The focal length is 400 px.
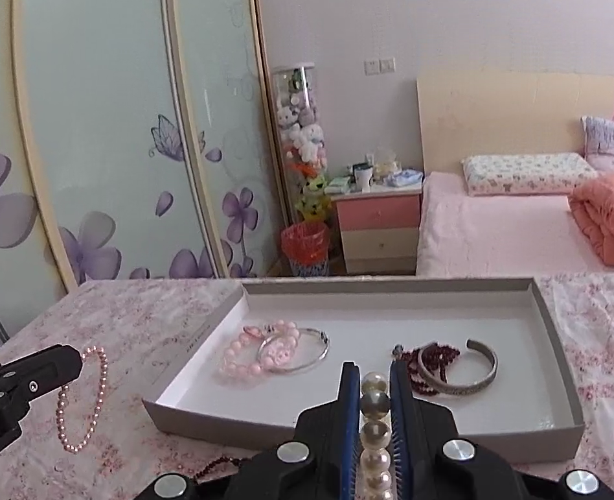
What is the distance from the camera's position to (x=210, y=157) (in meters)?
1.741

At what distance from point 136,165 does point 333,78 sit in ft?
4.238

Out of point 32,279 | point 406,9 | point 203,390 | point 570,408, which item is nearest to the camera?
point 570,408

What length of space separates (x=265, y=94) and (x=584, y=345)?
2.251 m

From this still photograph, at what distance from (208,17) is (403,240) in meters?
1.501

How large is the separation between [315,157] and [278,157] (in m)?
0.305

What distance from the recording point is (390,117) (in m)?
2.126

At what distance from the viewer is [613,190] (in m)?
0.931

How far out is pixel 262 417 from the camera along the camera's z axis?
0.295m

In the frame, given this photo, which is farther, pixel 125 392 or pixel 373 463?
pixel 125 392

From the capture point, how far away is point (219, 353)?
0.389 metres

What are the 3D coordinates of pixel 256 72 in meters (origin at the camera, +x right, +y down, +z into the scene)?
(-0.324, -1.023, 2.152)

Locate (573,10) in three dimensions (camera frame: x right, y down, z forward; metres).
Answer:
(1.379, -1.372, 1.538)

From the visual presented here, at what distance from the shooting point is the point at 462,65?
1.893 metres

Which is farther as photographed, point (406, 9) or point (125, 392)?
point (406, 9)

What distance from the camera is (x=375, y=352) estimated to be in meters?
0.344

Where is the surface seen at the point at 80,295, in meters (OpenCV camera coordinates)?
(-0.410, 0.073, 0.632)

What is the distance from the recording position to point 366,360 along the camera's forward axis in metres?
0.338

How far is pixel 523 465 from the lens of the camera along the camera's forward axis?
19.6 cm

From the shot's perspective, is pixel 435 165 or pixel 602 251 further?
pixel 435 165

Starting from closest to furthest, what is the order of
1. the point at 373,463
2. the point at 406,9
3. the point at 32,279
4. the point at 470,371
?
the point at 373,463
the point at 470,371
the point at 32,279
the point at 406,9

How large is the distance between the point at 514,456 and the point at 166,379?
27.9 centimetres

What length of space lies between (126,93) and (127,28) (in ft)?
0.849
